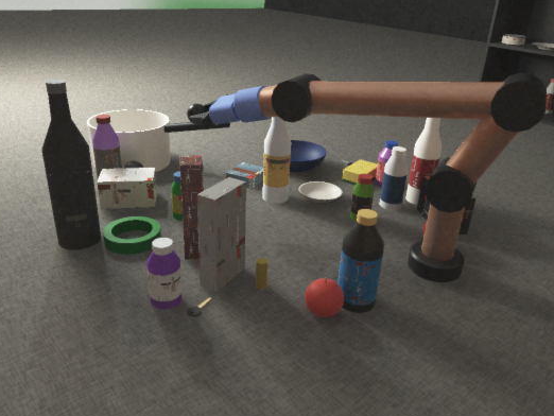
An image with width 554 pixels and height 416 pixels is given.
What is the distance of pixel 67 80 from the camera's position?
2.116m

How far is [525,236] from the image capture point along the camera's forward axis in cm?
102.6

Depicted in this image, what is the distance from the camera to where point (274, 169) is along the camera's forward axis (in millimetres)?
1080

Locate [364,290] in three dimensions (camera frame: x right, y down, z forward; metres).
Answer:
(0.137, 0.128, 0.755)

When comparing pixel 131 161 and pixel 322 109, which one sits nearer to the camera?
pixel 322 109

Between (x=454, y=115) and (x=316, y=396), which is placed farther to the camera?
(x=454, y=115)

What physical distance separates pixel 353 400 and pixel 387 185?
580mm

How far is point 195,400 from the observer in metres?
0.610

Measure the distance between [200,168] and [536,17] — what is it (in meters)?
1.786

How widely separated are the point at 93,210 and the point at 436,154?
73.4 centimetres

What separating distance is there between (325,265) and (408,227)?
0.251 m

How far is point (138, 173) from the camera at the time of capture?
42.41 inches

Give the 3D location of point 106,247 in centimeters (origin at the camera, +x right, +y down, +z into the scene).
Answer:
(-31.8, 7.4, 91.6)

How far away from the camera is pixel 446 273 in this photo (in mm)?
846

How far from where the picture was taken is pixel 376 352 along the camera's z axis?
69.5 centimetres

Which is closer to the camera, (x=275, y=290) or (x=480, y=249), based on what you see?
(x=275, y=290)

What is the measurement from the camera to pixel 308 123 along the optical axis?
5.573ft
